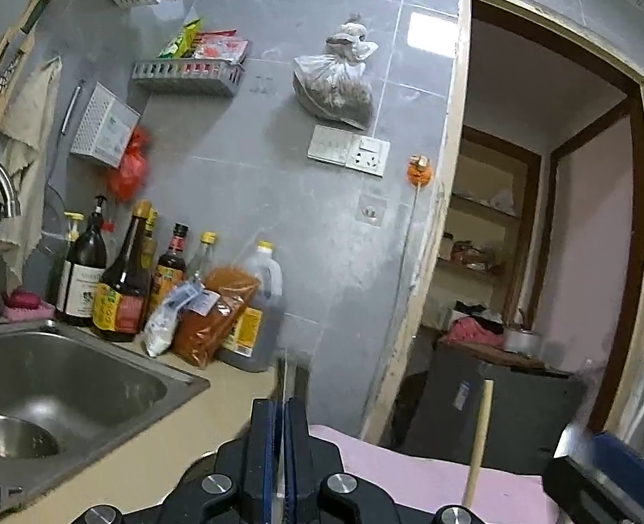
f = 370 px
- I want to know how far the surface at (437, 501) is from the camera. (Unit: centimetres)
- 35.3 centimeters
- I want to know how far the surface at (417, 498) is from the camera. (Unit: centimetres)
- 35.2 centimeters
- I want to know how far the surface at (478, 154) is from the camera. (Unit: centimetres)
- 214.5 centimeters
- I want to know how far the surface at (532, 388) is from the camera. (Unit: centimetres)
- 109.3 centimeters
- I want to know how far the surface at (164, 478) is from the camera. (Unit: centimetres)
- 26.8 centimeters
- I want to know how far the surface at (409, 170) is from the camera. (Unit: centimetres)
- 79.7 centimeters
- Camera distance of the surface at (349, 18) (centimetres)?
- 84.8 centimeters
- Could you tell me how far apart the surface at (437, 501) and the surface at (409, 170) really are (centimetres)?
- 65.0 centimeters
